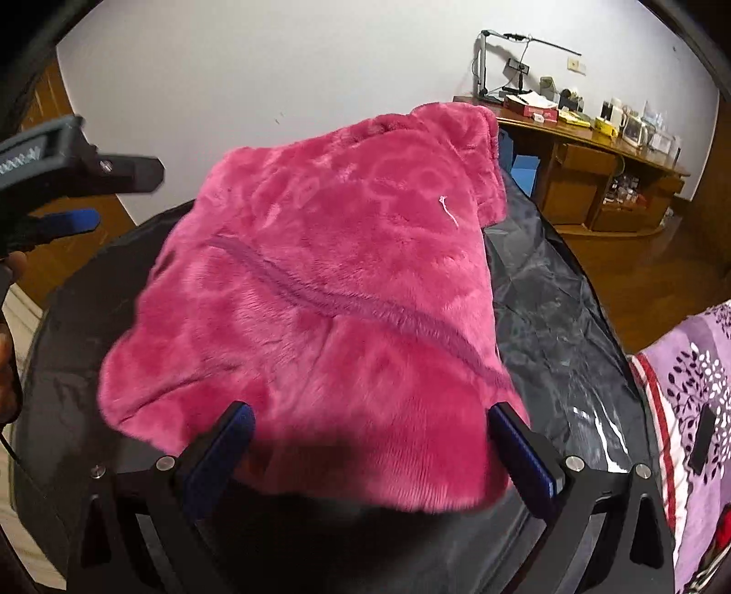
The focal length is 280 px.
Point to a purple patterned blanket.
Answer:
[685, 411]

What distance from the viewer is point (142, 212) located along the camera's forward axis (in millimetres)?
1442

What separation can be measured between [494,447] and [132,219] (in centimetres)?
237.5

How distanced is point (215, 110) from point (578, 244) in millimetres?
2111

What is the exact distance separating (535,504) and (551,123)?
152.1 cm

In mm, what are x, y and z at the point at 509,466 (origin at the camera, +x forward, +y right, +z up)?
(83, 51, -53)

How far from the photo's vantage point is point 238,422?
0.094 metres

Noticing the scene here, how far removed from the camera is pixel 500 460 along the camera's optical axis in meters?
0.091

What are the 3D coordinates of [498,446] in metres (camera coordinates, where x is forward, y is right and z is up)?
(0.093, 0.051, -0.049)

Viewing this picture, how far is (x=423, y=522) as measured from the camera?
119 mm

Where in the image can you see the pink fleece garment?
(315, 293)

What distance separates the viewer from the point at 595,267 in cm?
108.9

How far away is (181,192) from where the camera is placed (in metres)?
1.422

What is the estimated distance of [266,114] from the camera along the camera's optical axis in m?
1.163

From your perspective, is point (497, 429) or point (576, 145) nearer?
point (497, 429)

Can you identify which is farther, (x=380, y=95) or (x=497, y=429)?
(x=380, y=95)

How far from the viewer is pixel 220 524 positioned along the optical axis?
0.402 ft

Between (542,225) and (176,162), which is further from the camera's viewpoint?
(176,162)

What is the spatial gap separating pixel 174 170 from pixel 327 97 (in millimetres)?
1037
